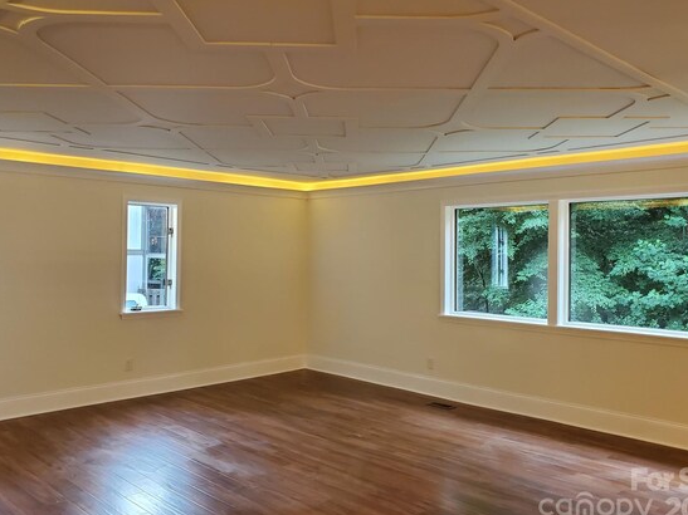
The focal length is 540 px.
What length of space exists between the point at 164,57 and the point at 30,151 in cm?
328

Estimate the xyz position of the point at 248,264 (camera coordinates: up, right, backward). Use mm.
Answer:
(-83, -1198, -6815)

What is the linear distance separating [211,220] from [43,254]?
1.83 metres

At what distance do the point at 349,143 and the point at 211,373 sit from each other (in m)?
3.56

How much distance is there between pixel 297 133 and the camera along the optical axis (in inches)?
156

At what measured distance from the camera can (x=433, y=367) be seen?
600 centimetres

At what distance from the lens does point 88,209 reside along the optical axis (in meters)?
5.49

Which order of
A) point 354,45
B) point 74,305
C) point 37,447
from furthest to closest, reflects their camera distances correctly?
1. point 74,305
2. point 37,447
3. point 354,45

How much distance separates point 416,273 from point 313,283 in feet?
5.77

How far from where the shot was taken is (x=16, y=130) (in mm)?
4058

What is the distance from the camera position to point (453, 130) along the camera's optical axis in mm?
3779

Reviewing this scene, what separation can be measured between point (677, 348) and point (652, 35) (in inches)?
125

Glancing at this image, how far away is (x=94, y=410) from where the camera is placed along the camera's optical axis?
5353 mm

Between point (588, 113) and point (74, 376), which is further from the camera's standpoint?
point (74, 376)

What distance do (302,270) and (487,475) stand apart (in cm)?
418

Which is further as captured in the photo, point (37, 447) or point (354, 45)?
point (37, 447)

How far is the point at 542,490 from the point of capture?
11.6 ft

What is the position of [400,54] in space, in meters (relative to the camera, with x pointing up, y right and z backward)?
(0.88, 0.25, -2.31)

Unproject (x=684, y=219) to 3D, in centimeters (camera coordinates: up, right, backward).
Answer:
(32, 281, -436)

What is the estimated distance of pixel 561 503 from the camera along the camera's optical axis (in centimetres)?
337

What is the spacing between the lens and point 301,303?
7414 millimetres

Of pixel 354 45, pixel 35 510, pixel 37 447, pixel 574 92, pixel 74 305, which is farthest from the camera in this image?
pixel 74 305

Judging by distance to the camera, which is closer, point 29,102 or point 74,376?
point 29,102
